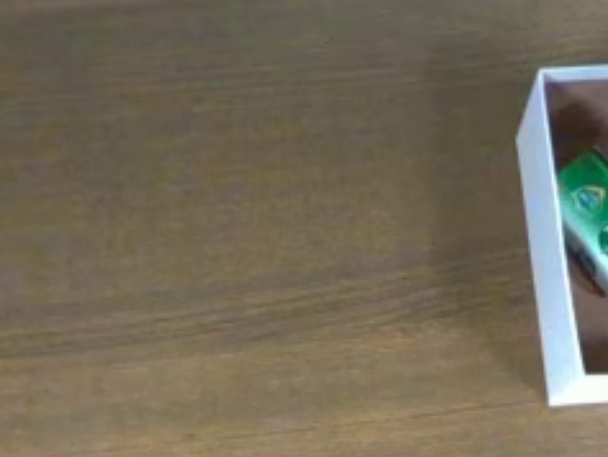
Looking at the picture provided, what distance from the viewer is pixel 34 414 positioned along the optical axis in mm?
548

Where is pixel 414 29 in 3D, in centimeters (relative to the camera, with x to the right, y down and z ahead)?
(8.4, -14.9, 62.4)

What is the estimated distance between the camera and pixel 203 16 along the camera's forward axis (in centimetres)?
64.6

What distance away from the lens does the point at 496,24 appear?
0.619 m

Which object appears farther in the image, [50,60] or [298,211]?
[50,60]

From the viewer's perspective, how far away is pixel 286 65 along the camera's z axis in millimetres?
624

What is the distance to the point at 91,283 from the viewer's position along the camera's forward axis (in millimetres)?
577

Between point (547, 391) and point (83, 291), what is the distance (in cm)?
31.3

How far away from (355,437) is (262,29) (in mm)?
310

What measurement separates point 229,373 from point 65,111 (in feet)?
0.761

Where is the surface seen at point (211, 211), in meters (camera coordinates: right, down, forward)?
(-0.061, -0.011, 0.587)

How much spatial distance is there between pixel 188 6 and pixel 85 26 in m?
0.078

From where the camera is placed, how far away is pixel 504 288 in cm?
54.5

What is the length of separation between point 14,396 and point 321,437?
20.0 centimetres

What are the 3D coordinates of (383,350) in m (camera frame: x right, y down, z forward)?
(0.053, 0.079, 0.539)

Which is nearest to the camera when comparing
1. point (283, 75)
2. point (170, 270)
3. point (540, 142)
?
point (540, 142)

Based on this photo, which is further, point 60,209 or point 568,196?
point 60,209

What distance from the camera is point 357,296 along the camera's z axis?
1.816 feet

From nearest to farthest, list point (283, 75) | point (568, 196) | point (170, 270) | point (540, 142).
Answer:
point (540, 142) < point (568, 196) < point (170, 270) < point (283, 75)

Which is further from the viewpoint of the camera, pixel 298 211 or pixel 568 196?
pixel 298 211

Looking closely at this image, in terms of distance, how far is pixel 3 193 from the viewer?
1.997 ft

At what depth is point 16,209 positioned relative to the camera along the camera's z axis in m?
0.603

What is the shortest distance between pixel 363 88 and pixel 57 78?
0.225 meters
